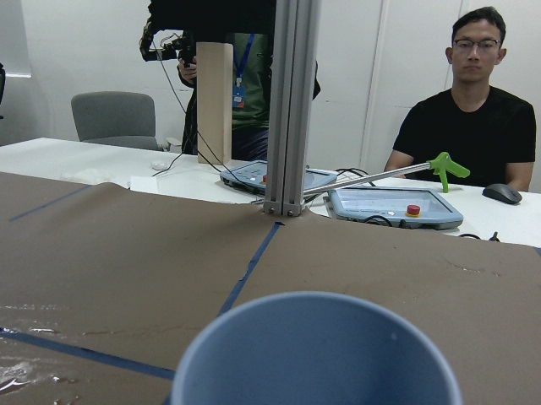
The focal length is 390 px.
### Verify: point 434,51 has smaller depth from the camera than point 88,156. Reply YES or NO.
NO

